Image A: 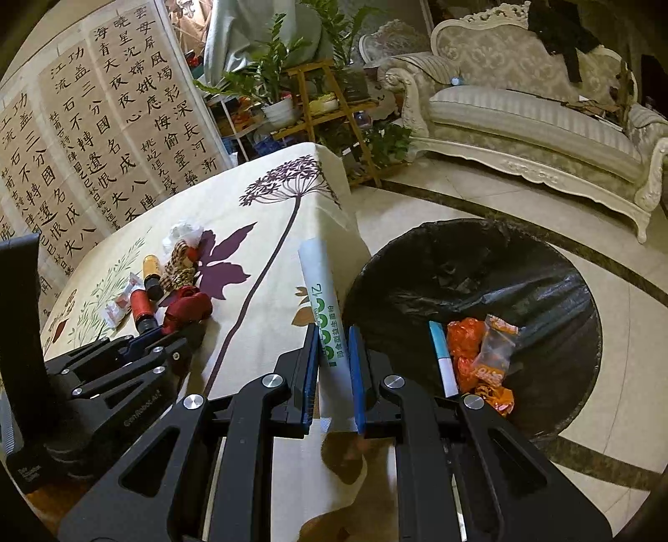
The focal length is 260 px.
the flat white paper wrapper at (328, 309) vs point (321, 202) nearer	The flat white paper wrapper at (328, 309)
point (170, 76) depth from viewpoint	662mm
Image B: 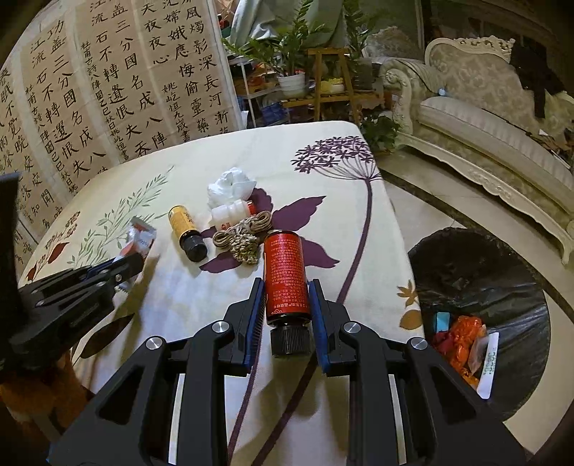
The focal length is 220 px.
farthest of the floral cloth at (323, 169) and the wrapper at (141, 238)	The floral cloth
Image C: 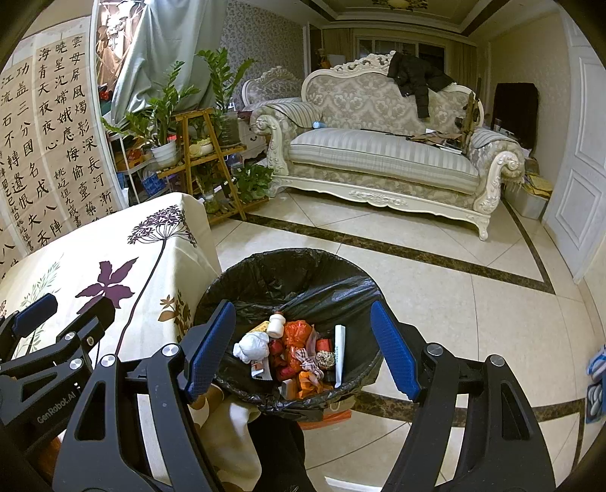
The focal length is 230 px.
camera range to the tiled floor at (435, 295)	960mm
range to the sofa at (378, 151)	1275mm
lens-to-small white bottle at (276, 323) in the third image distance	342mm
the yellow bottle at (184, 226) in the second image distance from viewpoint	191mm
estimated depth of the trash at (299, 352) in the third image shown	306mm
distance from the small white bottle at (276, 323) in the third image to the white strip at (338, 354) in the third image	105mm
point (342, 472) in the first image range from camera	99mm
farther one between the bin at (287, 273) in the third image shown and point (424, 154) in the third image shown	Point (424, 154) in the third image shown
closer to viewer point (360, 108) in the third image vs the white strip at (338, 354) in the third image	The white strip at (338, 354) in the third image
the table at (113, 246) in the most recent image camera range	316mm
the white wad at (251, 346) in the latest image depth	285mm
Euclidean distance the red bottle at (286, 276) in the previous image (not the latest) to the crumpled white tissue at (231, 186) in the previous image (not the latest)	127mm
